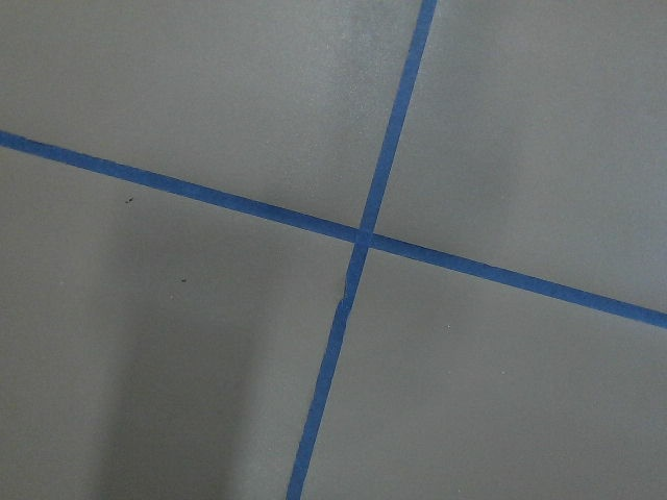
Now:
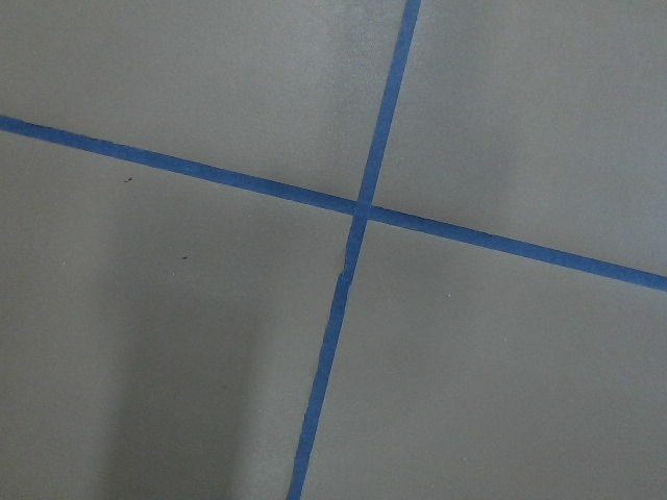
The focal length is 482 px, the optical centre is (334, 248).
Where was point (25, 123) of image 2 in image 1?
[26, 140]
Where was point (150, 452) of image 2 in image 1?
[143, 474]
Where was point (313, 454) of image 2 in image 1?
[306, 481]
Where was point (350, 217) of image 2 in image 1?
[351, 244]
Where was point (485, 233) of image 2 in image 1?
[486, 265]
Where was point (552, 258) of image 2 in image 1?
[553, 292]
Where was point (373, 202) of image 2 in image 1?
[375, 230]
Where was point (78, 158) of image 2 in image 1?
[79, 177]
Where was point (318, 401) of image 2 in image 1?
[313, 428]
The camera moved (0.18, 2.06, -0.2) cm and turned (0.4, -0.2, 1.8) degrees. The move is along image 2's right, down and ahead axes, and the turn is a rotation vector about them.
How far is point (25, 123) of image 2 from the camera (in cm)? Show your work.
Same point in image 1: (26, 140)
Lens distortion: small
With the camera's turn undone = (26, 140) rotated by (-0.4, 0.2, -1.8) degrees = (26, 153)
Parallax in y = 153 − 123 = 30 px
Pixels from centre = 153 − 248 = -95 px
Depth = (focal length × move down − pixels from centre × move ahead) / parallax = (482 × 2.06 − (-95) × (-0.2)) / 30 = (992.92 − 19) / 30 = 973.92 / 30 = 32.5 cm
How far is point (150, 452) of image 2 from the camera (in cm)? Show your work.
Same point in image 1: (143, 474)
Lens distortion: small
With the camera's turn undone = (143, 474) rotated by (-0.4, 0.2, -1.8) degrees = (152, 484)
Parallax in y = 484 − 452 = 32 px
Pixels from centre = 484 − 248 = 236 px
Depth = (focal length × move down − pixels from centre × move ahead) / parallax = (482 × 2.06 − 236 × (-0.2)) / 32 = (992.92 − (-47.2)) / 32 = 1040.12 / 32 = 32.5 cm
